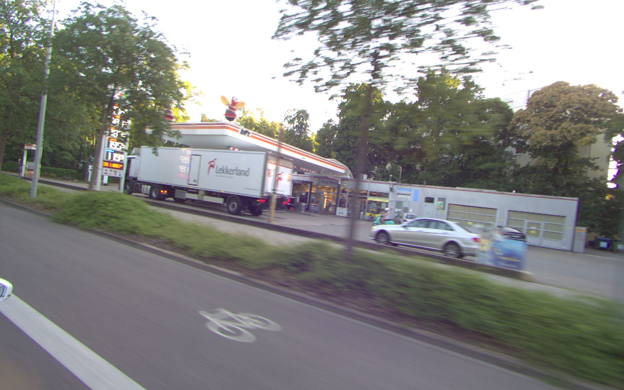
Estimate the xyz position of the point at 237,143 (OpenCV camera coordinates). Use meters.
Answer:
(-5.06, -3.84, 21.28)

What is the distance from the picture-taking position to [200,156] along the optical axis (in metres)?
20.8

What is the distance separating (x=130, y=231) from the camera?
8409 mm

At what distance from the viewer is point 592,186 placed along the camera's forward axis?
125 feet

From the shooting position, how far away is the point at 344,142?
164ft

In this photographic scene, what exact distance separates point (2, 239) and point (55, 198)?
668 cm

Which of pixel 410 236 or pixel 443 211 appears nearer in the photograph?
pixel 410 236

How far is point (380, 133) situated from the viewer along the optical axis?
7.51 m

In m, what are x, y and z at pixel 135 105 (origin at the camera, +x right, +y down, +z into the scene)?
(-5.72, -3.03, 10.31)

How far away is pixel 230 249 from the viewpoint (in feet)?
23.0

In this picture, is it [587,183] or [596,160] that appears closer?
[587,183]

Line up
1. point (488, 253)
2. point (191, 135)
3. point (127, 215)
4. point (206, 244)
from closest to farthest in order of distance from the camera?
1. point (206, 244)
2. point (127, 215)
3. point (488, 253)
4. point (191, 135)

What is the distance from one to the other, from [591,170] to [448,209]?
22349 mm

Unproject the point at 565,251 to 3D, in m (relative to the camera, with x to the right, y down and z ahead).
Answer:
(20.01, 3.64, 25.49)

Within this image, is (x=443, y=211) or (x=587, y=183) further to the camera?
(x=587, y=183)

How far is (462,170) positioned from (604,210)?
18.8 metres

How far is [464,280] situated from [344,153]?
45.8 meters

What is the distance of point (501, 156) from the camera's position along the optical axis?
42860 mm

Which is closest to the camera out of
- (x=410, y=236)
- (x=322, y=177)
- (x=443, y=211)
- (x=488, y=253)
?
(x=488, y=253)

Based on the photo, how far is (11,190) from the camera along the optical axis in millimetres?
12957

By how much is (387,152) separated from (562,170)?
25.1 metres

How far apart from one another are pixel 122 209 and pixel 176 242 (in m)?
3.18

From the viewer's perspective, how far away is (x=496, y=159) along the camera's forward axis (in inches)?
1876
